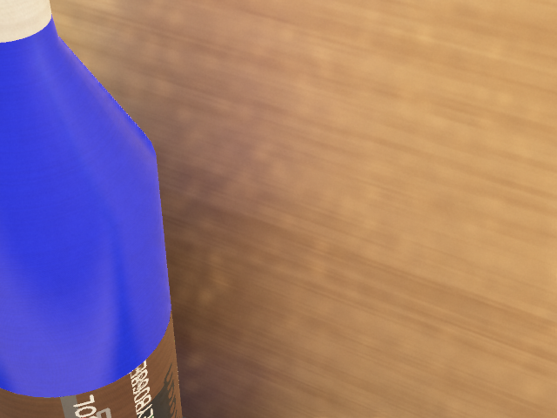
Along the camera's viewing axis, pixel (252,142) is 36.1 cm out.
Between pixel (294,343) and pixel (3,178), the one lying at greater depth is pixel (294,343).
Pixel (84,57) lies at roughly 37.7 cm from the camera.
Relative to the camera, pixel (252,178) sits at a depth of 37.4 cm.
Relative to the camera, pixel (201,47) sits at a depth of 34.3 cm.
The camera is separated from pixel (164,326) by 36.7 cm.
